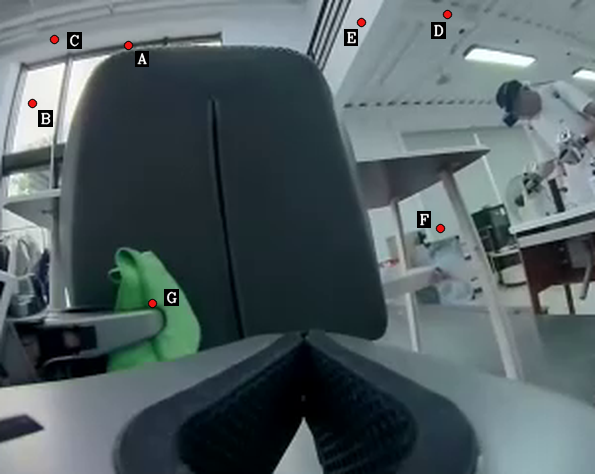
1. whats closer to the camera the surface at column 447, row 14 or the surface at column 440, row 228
surface at column 447, row 14
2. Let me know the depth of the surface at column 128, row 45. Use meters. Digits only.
3.98
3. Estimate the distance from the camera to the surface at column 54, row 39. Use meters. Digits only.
3.28
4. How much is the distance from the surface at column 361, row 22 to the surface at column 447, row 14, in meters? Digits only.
0.90
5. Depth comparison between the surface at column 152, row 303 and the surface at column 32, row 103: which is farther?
surface at column 32, row 103
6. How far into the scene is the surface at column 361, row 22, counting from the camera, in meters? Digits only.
2.26
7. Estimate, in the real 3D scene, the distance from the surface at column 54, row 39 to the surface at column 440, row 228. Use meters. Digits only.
6.63
